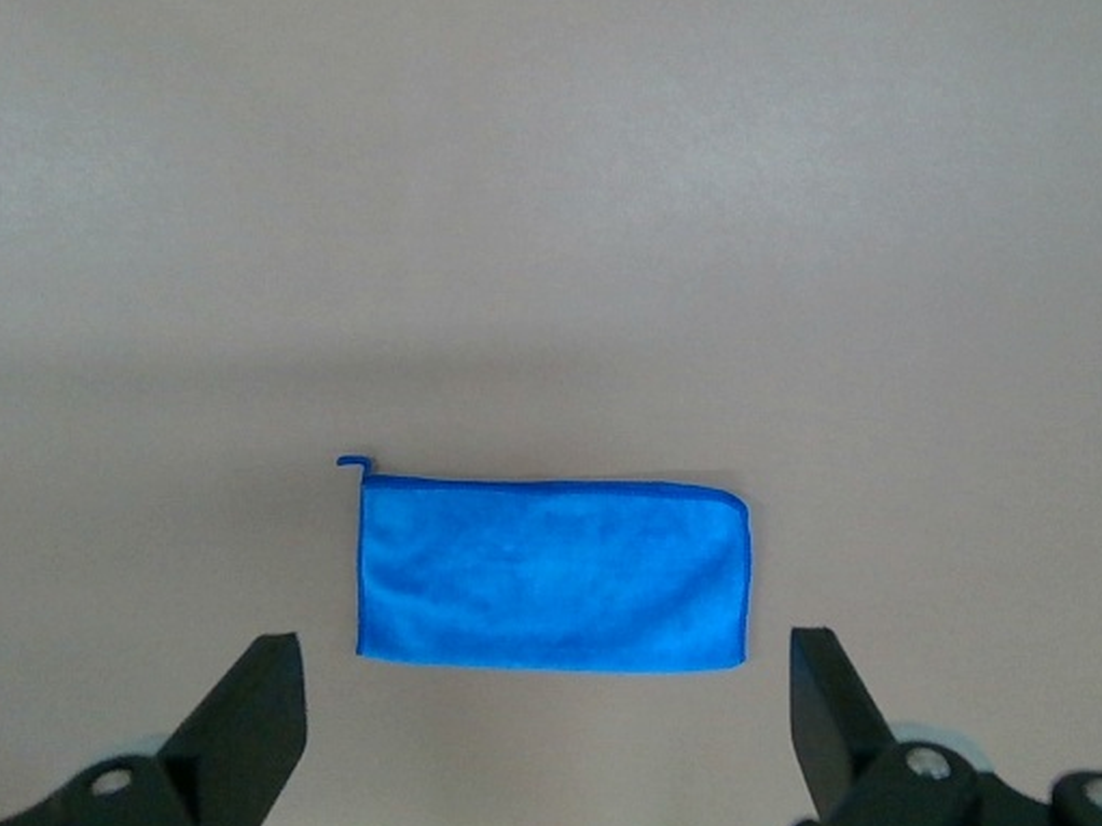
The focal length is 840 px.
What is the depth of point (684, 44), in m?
0.59
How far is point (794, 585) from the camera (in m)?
0.64
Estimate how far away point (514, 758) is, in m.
0.67
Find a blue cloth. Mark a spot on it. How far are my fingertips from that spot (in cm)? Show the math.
Where the fingertips would meet: at (547, 645), depth ≈ 16.4 cm
Blue cloth: at (613, 576), depth ≈ 64.1 cm
Forward = object depth - fingertip depth = 64.1 - 16.4 = 47.7 cm
Right of the fingertips ≈ 1.9 cm
Down from the fingertips ≈ 12.1 cm
Straight-line distance = sqrt(forward^2 + right^2 + down^2) = sqrt(47.7^2 + 1.9^2 + 12.1^2) = 49.2 cm
